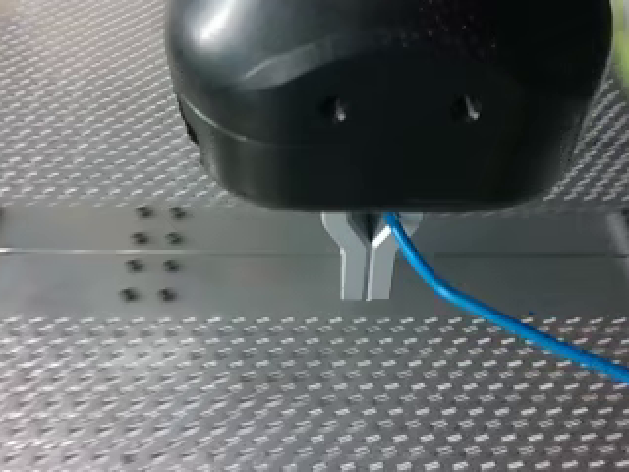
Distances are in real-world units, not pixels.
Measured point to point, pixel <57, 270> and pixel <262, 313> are 180 mm apart.
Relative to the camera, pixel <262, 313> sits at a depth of 492 mm.
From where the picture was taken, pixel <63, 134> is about 616 mm away.
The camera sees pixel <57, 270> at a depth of 512 mm.
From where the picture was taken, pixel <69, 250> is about 525 mm away.
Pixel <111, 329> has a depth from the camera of 478 mm.
